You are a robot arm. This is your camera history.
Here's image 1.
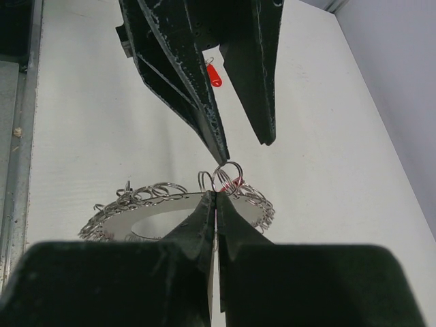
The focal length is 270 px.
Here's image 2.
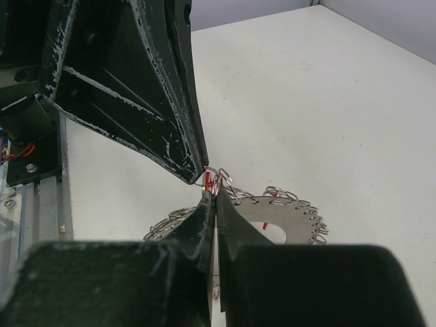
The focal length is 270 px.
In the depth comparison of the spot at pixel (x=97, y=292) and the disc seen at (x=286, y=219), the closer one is the spot at pixel (x=97, y=292).
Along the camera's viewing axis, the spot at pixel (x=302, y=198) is 34 centimetres out.
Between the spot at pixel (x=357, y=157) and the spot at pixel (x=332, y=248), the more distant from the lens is the spot at pixel (x=357, y=157).
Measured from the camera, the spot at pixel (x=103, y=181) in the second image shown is 37 centimetres away.
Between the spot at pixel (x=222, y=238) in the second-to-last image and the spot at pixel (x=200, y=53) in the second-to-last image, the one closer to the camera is the spot at pixel (x=222, y=238) in the second-to-last image.
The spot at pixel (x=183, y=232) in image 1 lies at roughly 9 centimetres from the camera.
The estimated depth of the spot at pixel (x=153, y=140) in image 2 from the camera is 13 centimetres.
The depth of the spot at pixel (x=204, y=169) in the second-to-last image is 37 centimetres.
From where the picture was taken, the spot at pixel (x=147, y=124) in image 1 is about 35 centimetres away.
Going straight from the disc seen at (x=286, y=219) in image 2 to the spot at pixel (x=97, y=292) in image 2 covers 16 centimetres.
